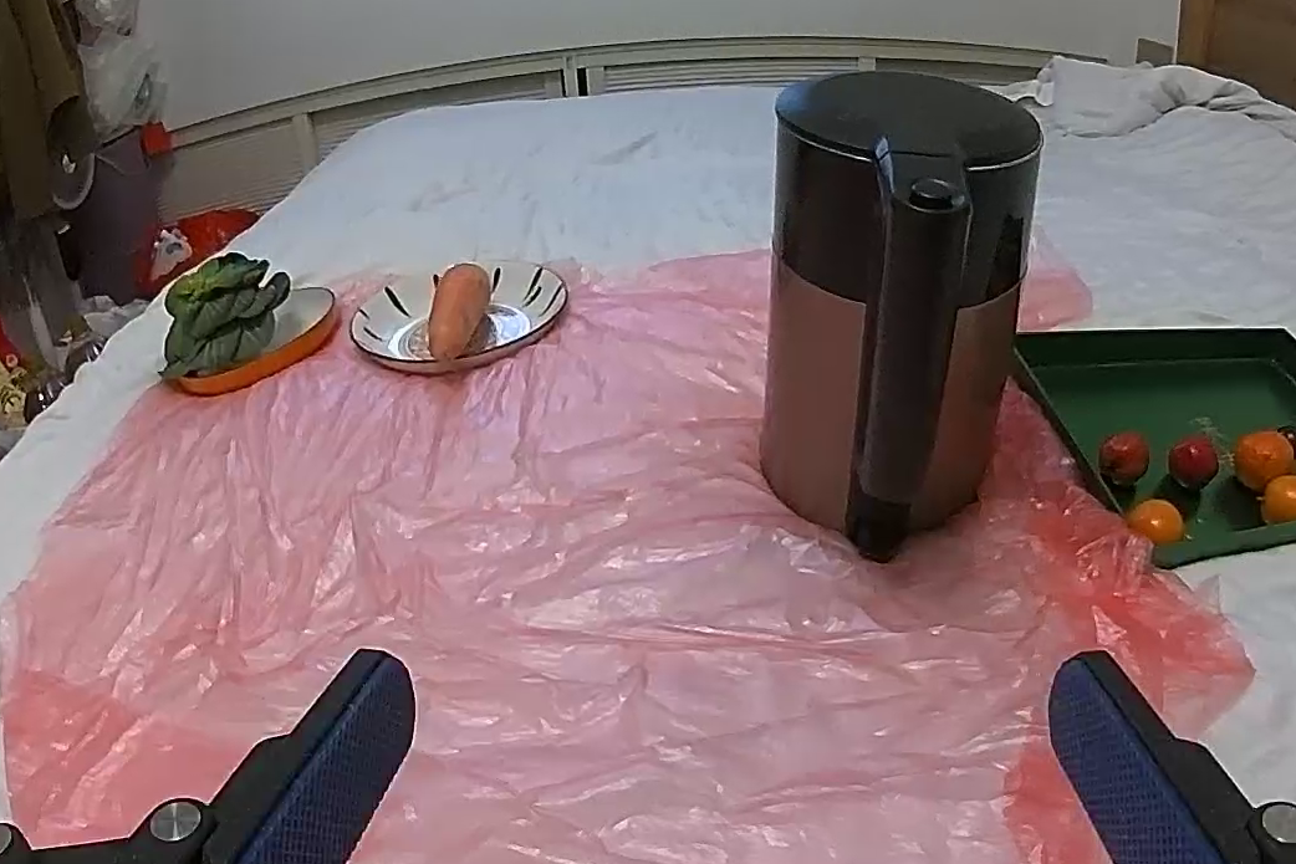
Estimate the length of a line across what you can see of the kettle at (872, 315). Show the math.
Physical size ≈ 12.4 cm
Opposite edges: (770, 310), (1015, 322)
Size in pixels = √((1015 − 770)² + (322 − 310)²) = 245 px
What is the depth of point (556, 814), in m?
0.25
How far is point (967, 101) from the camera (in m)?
0.33
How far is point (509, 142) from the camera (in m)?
1.12
